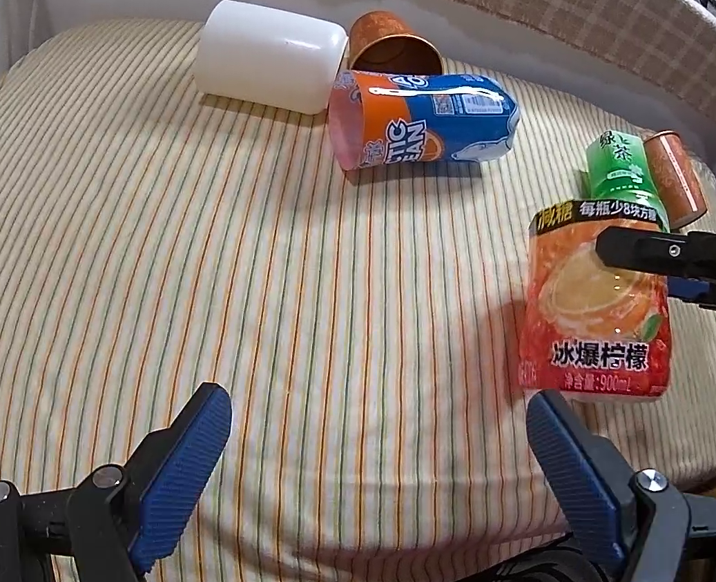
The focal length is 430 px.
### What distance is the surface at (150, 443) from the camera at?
~8.4 cm

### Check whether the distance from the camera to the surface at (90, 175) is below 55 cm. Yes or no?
yes

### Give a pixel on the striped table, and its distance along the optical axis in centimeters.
(163, 269), 21.1 cm

